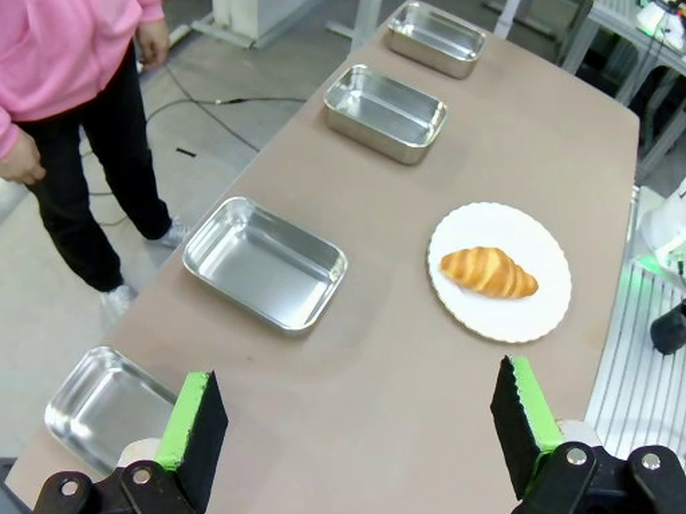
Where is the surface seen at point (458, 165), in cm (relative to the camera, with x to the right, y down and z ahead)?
(19.1, -15.0, 77.5)

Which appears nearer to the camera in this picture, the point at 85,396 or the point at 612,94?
the point at 85,396

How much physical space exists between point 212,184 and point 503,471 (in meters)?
1.50

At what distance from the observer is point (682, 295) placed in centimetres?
89.4

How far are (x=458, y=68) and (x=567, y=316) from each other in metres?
0.50

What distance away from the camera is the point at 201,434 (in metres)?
0.12

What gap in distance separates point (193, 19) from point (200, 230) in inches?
81.81

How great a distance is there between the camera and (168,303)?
59.5cm

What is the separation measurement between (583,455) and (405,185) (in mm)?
667

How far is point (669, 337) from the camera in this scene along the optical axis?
2.621ft

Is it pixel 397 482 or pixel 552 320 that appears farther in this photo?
pixel 552 320

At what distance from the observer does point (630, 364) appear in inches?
31.58

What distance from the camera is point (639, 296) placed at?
2.903 feet

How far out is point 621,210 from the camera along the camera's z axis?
0.79m

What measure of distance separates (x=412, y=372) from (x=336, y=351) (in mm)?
98

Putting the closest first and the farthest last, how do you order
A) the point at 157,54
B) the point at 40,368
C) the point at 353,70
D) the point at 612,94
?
the point at 353,70, the point at 157,54, the point at 40,368, the point at 612,94

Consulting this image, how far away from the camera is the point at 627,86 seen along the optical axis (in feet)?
5.68

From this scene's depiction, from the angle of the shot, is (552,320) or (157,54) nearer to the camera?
(552,320)

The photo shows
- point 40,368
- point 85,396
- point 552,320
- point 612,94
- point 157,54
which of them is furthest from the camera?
point 612,94

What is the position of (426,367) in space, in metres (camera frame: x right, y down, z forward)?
(0.107, 0.140, 0.600)

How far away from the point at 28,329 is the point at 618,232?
1.71m

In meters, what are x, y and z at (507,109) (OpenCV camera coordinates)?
(0.316, -0.281, 0.866)

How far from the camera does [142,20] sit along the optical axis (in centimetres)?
86.8
